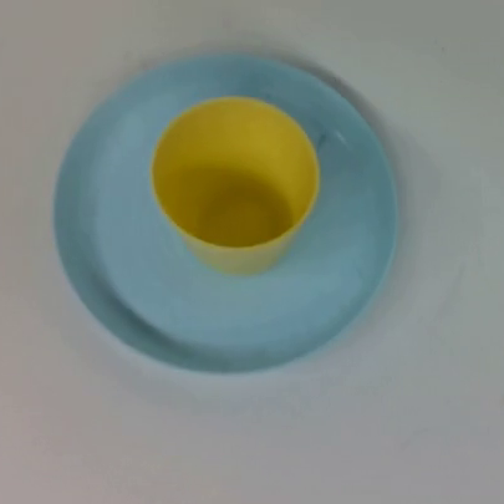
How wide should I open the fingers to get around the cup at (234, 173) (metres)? 0.09 m
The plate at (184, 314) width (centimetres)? 20 cm
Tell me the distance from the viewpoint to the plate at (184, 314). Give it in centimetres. 42 cm
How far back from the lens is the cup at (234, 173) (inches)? 17 in
